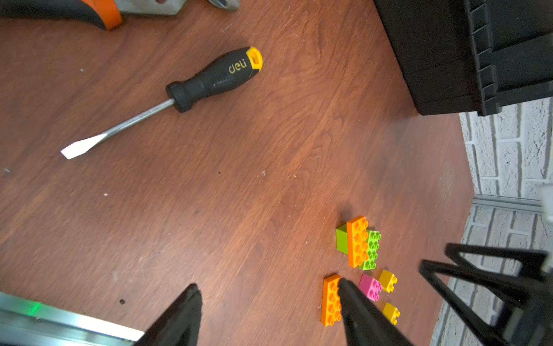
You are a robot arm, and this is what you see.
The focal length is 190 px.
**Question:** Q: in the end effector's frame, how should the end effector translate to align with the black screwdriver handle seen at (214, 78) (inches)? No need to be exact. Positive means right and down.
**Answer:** [-2, -3]

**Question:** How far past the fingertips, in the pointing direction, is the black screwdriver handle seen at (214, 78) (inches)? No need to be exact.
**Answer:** 5

